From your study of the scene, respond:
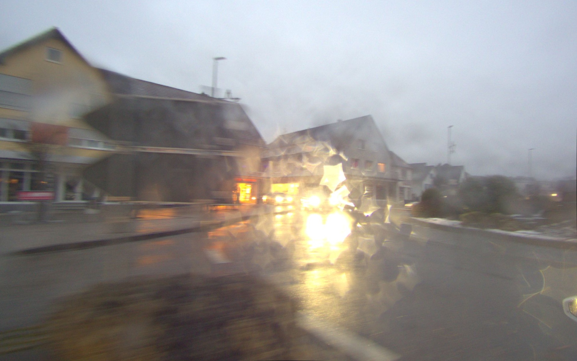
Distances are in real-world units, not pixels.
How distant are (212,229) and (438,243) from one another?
21.9 ft

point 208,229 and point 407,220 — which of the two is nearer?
point 208,229

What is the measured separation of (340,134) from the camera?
43259 millimetres

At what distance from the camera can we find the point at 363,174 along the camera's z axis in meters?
40.5

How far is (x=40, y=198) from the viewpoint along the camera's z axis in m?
11.6

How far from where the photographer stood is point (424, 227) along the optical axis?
10.2 metres

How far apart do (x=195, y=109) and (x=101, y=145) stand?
34.0 inches

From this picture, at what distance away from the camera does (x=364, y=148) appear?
1666 inches

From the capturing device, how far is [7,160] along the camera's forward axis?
19.9 metres

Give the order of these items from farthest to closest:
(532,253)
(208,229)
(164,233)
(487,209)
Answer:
(487,209) → (208,229) → (164,233) → (532,253)

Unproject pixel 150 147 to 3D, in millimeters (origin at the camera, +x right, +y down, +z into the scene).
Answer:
(-1275, -305, 2692)

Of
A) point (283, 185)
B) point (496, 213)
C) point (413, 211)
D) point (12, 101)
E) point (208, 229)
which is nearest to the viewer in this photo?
point (208, 229)

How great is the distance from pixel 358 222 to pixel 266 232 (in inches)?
171

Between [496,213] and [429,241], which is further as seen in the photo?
[496,213]

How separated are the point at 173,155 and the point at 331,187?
39464 mm

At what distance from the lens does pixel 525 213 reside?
12096mm

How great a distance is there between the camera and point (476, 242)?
25.8ft

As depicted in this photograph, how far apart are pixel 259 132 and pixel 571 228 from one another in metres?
27.8

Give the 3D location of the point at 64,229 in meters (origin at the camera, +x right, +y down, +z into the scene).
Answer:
(-6.38, 1.28, 8.34)

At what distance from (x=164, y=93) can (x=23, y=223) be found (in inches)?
396

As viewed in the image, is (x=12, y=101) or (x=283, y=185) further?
(x=283, y=185)

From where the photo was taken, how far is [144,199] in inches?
104

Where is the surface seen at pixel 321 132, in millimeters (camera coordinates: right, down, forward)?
(4687, -7292, 45054)
